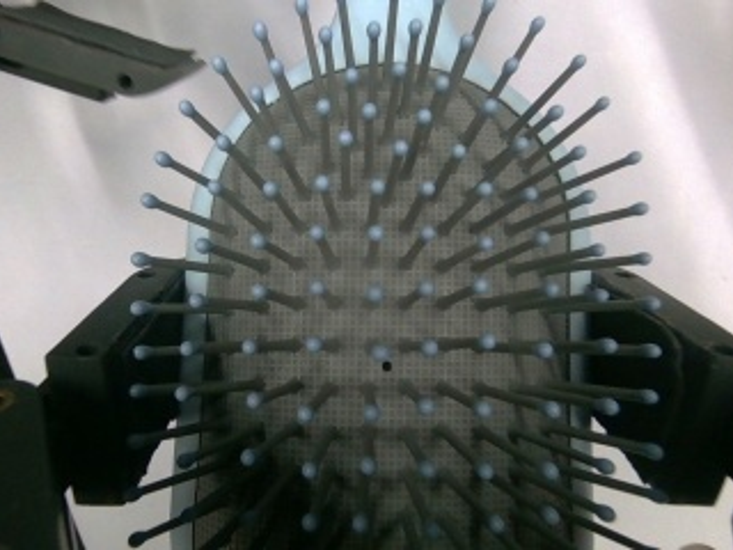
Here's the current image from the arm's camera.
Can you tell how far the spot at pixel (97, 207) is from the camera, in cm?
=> 16.2 centimeters
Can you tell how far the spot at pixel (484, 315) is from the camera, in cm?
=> 9.6 centimeters
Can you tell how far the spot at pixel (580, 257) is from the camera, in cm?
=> 9.4 centimeters
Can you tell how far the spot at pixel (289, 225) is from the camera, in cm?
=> 9.6 centimeters
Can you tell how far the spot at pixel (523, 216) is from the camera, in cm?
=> 9.7 centimeters
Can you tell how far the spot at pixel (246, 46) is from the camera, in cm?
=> 16.1 centimeters
